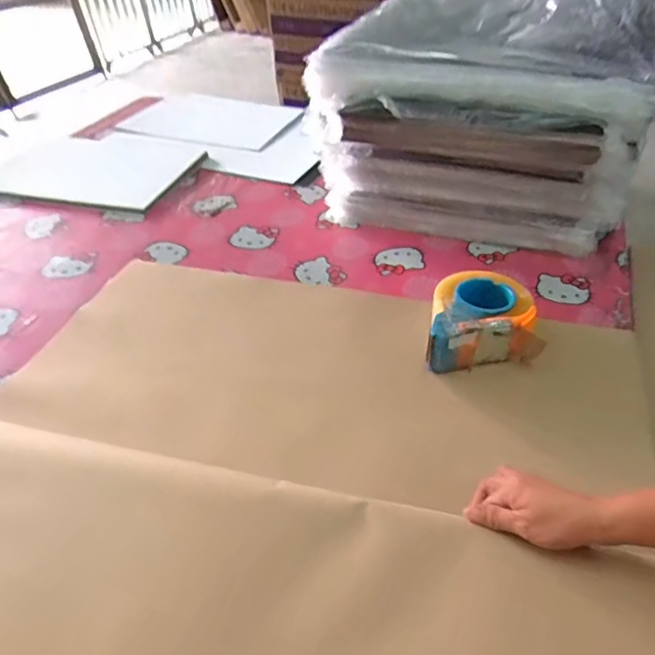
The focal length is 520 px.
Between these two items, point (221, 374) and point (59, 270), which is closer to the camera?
point (221, 374)

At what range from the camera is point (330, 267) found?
0.84 meters

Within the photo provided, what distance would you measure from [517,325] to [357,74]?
0.47 metres

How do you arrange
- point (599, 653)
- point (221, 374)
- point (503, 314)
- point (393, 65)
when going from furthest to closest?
point (393, 65) > point (221, 374) > point (503, 314) > point (599, 653)

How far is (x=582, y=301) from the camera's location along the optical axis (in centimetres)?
74.6

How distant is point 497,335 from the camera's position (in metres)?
0.62

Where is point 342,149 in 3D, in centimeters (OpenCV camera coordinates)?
(2.8, -28.4, 86.8)

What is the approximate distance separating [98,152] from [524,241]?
0.92 metres

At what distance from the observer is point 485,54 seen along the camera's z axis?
816 mm

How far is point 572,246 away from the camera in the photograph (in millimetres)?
811

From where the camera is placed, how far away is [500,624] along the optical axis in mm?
385

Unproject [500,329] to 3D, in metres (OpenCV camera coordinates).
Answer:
(0.209, 0.003, 0.614)

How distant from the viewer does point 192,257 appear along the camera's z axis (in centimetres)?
88.6

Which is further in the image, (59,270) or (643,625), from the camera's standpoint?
(59,270)

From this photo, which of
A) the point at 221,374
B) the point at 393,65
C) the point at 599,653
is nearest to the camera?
the point at 599,653

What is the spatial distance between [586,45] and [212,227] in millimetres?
647

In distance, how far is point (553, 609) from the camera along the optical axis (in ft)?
1.24

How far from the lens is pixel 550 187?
0.77 m

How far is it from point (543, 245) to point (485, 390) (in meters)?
0.32

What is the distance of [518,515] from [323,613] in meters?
0.18

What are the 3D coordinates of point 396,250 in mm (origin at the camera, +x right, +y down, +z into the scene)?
(116, -124, 858)

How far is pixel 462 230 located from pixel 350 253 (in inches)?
7.55

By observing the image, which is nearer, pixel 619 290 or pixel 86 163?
pixel 619 290
